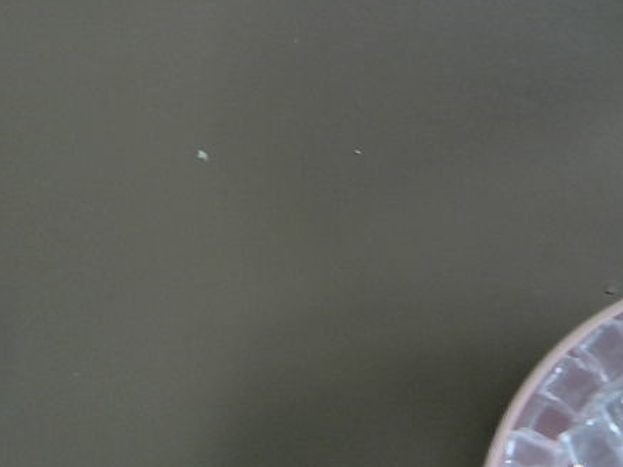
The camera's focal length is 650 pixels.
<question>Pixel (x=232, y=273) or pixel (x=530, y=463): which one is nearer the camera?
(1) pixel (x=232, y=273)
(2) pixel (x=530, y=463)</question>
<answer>(2)</answer>
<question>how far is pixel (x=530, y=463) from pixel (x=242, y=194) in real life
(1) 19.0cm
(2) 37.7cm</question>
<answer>(1)</answer>
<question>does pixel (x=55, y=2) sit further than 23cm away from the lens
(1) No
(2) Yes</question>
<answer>(2)</answer>
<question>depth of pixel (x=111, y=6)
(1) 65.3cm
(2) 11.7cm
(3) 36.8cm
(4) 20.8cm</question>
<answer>(3)</answer>
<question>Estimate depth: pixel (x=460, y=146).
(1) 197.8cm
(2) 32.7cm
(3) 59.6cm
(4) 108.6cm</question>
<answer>(2)</answer>
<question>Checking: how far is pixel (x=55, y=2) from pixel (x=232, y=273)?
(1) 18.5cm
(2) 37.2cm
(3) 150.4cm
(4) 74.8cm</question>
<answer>(1)</answer>
